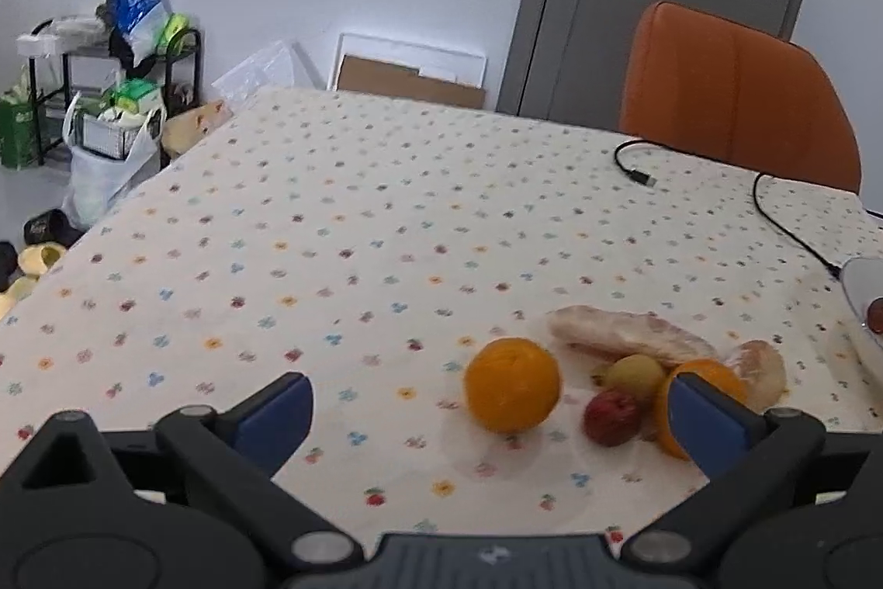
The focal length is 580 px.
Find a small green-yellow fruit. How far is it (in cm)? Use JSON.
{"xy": [638, 376], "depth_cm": 24.5}
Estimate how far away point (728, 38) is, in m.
0.750
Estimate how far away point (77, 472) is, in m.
0.074
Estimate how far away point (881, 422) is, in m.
0.273
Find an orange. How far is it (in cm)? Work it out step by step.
Position in the image: (509, 376)
Edge pixels: (477, 420), (546, 350)
Size in the image = √((546 - 477)² + (420 - 350)²) = 98 px
Physical size ≈ 3.9 cm
Distance = focal length · physical size / size in the image = 580 · 3.9 / 98 = 23.1 cm
